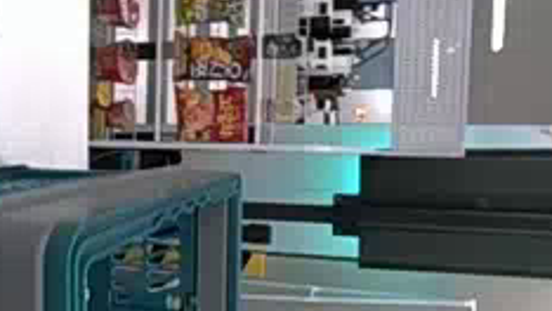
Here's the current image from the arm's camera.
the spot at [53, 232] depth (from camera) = 0.188 m
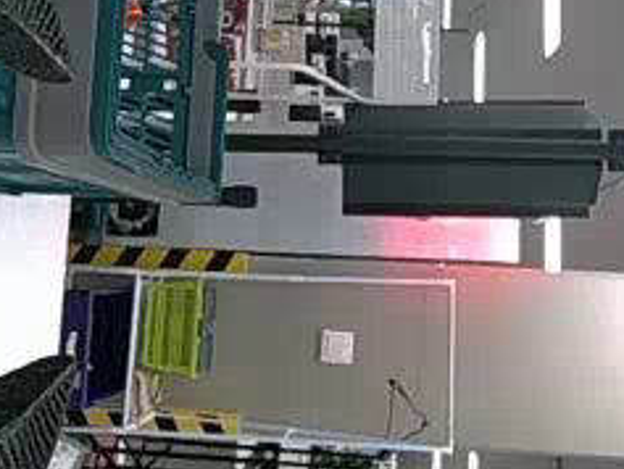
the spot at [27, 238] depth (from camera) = 0.676 m
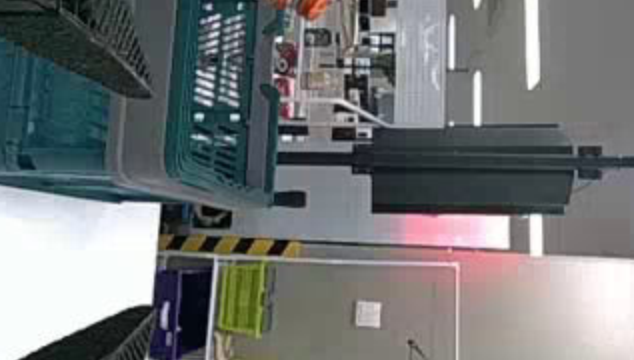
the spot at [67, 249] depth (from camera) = 0.554 m
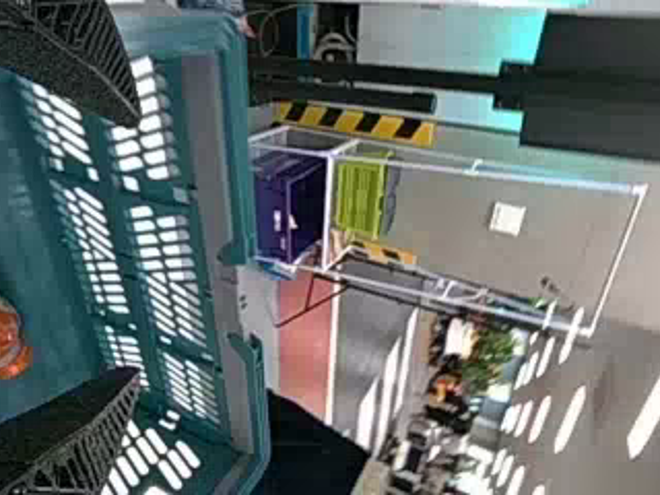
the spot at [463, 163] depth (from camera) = 1.938 m
